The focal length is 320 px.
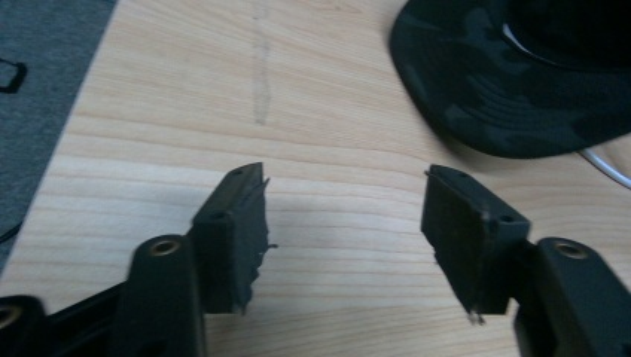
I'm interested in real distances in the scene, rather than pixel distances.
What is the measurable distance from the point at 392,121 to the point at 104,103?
0.155m

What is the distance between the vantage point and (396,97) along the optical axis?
0.721 feet

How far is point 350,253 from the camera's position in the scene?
14.4 cm

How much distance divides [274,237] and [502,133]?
152 mm

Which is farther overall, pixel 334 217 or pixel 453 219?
pixel 334 217

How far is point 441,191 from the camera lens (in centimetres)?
9.1

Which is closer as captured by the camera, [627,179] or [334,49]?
[334,49]

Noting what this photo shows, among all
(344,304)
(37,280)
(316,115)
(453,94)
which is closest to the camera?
(37,280)

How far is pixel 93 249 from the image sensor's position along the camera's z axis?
11.1 cm

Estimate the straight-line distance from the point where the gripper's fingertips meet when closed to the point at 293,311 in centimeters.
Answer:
5.3

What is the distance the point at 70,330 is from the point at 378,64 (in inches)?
8.89

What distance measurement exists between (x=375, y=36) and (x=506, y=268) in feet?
0.740

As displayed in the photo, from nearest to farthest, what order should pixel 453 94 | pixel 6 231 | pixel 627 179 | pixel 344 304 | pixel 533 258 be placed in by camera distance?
1. pixel 533 258
2. pixel 344 304
3. pixel 453 94
4. pixel 627 179
5. pixel 6 231

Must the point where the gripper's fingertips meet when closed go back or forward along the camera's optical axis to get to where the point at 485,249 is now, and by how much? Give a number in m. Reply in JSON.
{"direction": "back", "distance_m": 0.039}

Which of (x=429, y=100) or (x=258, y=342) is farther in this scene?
(x=429, y=100)

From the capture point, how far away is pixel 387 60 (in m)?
0.242

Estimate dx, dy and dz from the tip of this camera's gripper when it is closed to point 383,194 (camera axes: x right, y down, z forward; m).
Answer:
(0.025, 0.006, 0.057)

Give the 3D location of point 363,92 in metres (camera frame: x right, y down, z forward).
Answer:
(0.031, -0.056, 0.209)

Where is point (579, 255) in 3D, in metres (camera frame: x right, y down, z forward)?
(0.053, 0.015, 0.065)

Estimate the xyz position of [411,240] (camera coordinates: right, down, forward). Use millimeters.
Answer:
(47, 30, 159)

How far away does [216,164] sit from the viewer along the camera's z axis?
145mm

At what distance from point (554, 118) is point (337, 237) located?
0.492 feet

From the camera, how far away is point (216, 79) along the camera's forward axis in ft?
0.567

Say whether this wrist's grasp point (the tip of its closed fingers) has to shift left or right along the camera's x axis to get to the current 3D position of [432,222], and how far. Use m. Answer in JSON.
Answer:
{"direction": "right", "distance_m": 0.025}

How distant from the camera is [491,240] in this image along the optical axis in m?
0.071

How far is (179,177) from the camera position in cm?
13.6

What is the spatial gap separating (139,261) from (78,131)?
0.100 m
